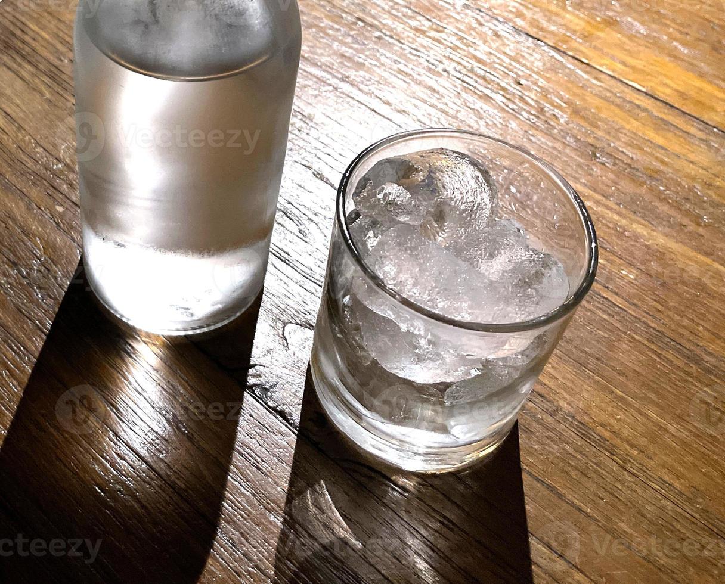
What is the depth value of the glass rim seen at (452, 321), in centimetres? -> Approximately 34.7 centimetres.
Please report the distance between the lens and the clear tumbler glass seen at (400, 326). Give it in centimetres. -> Close to 36.6 centimetres.
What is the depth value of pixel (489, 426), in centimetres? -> Roughly 39.4 centimetres.
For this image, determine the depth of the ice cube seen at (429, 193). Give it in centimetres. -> The ice cube seen at (429, 193) sits about 39.9 centimetres away.
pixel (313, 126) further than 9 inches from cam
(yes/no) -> Yes
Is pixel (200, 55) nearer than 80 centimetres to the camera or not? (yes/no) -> Yes
